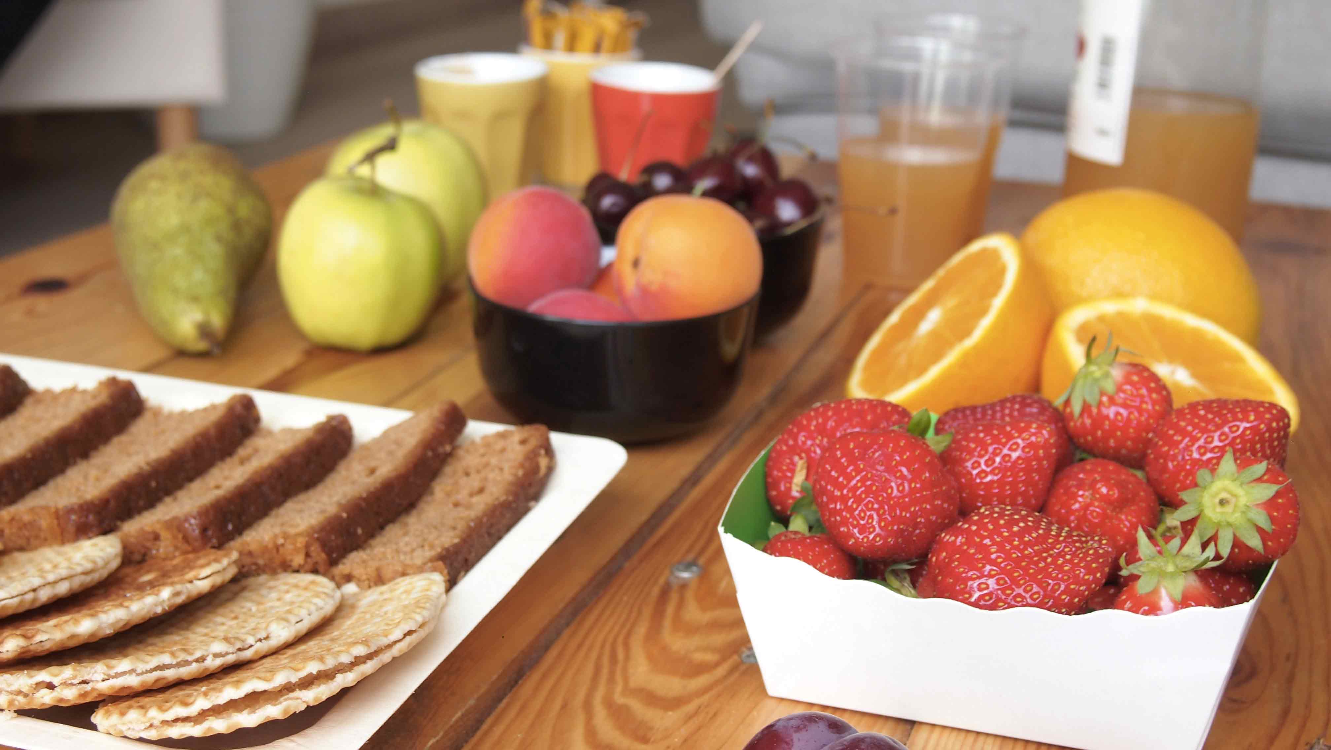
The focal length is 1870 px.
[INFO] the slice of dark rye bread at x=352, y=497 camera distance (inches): 21
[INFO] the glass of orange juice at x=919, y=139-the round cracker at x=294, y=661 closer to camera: round cracker
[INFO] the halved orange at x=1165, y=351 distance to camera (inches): 24
